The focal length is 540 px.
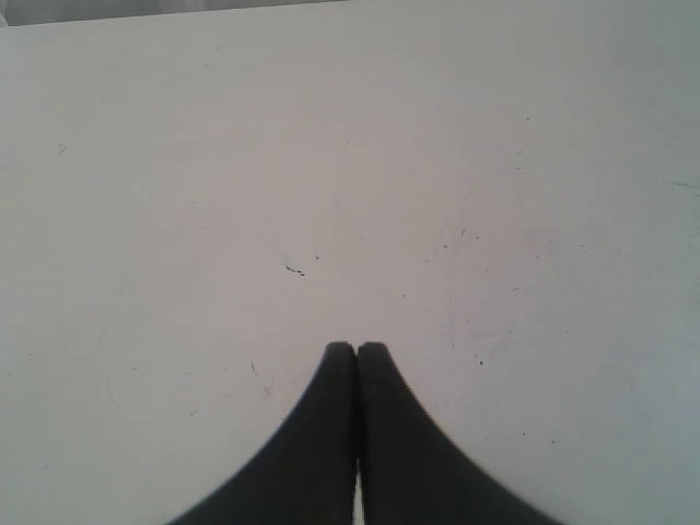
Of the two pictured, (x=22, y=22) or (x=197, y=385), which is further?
(x=22, y=22)

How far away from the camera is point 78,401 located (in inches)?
10.79

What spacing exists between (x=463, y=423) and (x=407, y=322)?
0.196ft

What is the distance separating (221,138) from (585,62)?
320 millimetres

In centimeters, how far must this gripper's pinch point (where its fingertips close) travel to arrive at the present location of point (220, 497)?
5.8

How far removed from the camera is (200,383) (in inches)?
10.80

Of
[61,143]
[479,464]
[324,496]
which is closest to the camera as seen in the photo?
[324,496]

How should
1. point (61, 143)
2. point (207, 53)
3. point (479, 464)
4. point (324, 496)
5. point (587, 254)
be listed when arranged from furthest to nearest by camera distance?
point (207, 53) → point (61, 143) → point (587, 254) → point (479, 464) → point (324, 496)

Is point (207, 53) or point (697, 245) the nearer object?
point (697, 245)

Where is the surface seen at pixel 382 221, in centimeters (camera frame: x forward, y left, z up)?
(34.5, -2.2, 1.1)

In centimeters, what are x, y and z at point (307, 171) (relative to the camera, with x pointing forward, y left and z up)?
(39.0, 2.9, 4.9)

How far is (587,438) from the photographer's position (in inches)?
9.56

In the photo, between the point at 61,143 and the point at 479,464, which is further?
the point at 61,143

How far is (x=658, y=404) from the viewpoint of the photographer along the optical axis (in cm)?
25.1

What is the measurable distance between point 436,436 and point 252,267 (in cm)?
25.6

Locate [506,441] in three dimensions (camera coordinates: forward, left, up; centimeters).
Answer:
(24.3, -7.1, -9.1)

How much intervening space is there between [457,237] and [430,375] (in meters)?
0.097

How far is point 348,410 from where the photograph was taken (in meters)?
0.088

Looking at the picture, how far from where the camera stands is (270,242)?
1.108ft

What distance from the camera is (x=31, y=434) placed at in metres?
0.265

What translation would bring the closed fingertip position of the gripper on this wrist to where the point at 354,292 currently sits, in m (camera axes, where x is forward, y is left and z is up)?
(0.185, -0.002, 0.001)

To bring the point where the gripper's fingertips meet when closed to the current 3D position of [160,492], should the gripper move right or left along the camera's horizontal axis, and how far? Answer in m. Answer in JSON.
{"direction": "left", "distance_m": 0.085}

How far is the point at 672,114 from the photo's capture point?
0.412 metres

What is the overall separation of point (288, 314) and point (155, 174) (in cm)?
17.1

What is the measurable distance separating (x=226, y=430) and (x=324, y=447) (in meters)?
0.198

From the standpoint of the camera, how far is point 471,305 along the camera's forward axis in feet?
0.961

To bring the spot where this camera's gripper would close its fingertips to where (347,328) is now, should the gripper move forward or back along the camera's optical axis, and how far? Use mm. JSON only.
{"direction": "forward", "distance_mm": 168}
